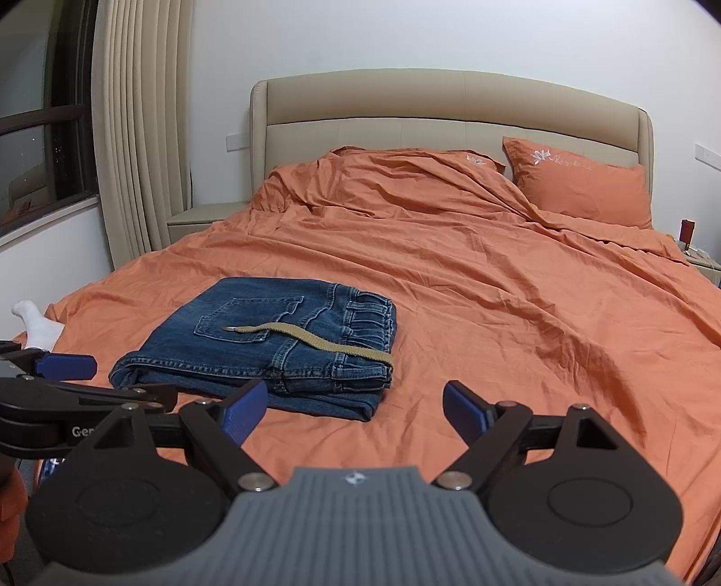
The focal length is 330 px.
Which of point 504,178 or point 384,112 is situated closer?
point 504,178

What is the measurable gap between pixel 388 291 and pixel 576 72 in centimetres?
146.8

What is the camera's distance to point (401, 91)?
1.212m

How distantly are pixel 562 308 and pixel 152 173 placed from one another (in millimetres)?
1634

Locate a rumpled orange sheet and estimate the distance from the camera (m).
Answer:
(473, 280), 0.587 m

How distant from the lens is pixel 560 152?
41.09 inches

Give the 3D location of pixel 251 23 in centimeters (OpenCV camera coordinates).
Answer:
(-53.7, -143.7, 120.9)

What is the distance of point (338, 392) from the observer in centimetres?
34.7

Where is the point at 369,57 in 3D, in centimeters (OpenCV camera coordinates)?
(6.0, -111.0, 121.3)

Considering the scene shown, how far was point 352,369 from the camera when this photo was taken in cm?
34.2

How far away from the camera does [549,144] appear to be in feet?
3.750

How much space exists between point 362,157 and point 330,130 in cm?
34.7

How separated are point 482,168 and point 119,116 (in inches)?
57.58

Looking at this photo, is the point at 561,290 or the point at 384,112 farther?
the point at 384,112

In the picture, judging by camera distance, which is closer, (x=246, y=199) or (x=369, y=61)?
(x=369, y=61)

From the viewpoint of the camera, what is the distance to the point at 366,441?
299 millimetres

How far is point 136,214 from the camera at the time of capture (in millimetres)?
1234

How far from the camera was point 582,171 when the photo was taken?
99.3 centimetres
